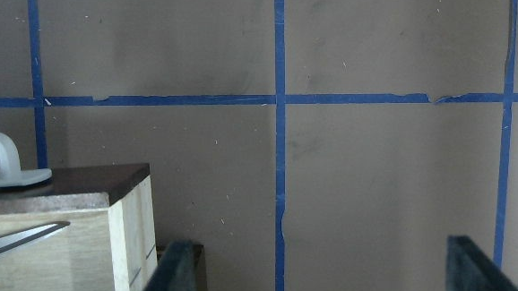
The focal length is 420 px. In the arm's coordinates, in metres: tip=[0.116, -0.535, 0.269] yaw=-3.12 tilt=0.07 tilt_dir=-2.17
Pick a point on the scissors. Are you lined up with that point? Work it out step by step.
Scissors: at (10, 242)
Going straight down, the gripper lands at: (289, 139)
Gap right in the image ~ -0.208 m
Gap up in the image ~ -0.050 m
Image right, in the arm's axes = (cos(yaw), sin(yaw)) = (cos(-3.12), sin(-3.12)) = (-1.000, -0.022)
Image up, in the arm's axes = (-sin(yaw), cos(yaw)) = (0.022, -1.000)
Move = gap right * image right + gap up * image up = -0.208 * (-1.000, -0.022) + (-0.050) * (0.022, -1.000) = (0.207, 0.055) m
New position = tip + move = (0.116, -0.535) + (0.207, 0.055) = (0.323, -0.480) m
Length of the move = sqrt(0.207**2 + 0.055**2) = 0.214 m
Lined up (within 0.02 m)? 0.214 >= 0.02, so no
